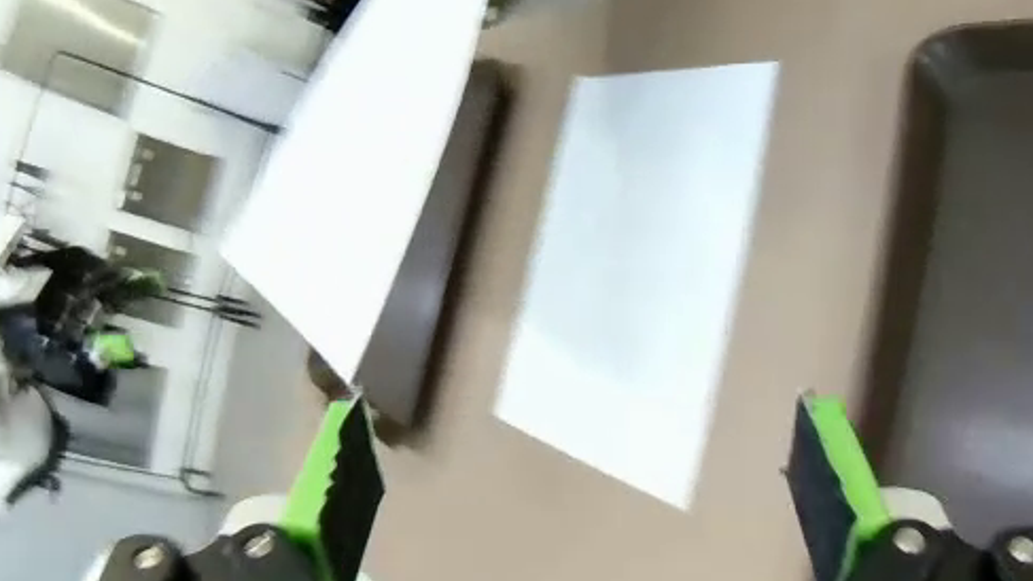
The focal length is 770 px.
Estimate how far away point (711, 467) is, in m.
0.441
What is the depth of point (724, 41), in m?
0.539
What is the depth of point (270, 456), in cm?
313.2
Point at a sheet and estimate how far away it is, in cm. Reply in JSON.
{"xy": [614, 365], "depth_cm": 53.0}
